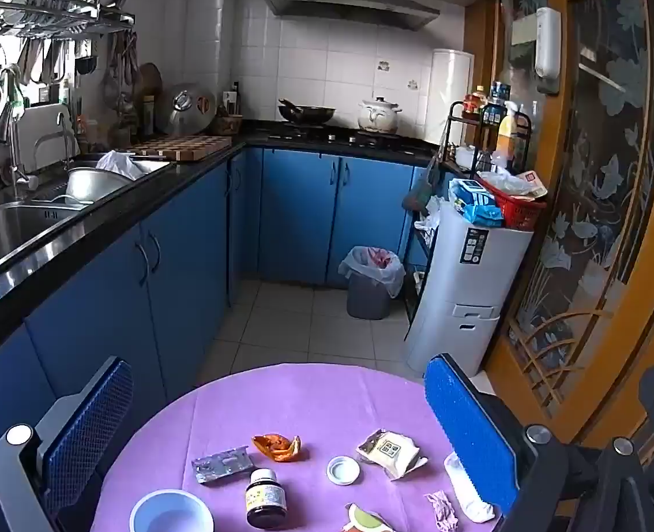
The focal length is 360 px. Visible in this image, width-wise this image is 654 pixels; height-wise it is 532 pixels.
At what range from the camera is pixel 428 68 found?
1.872 metres

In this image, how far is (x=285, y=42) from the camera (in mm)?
1798

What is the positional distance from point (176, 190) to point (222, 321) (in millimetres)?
860

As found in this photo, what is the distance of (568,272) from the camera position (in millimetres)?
996

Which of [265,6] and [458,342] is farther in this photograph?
[265,6]

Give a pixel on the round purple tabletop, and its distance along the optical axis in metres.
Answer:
(308, 395), 0.502 metres

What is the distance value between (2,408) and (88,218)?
14.52 inches

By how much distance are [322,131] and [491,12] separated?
1.232 meters

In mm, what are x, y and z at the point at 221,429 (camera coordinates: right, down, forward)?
(-135, 219, 421)

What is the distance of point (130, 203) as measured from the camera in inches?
24.52

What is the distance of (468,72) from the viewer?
1.674 meters

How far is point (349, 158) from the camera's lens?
1.615 m

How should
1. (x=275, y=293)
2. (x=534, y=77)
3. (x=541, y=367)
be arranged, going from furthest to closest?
(x=275, y=293) > (x=534, y=77) > (x=541, y=367)

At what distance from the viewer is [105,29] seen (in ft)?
2.322

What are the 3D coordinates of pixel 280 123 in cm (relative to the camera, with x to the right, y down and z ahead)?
(-25.6, -83.5, 194.7)

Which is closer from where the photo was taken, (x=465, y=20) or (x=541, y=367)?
(x=541, y=367)

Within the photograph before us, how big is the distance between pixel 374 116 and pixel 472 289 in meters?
1.026

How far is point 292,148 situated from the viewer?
1.593m
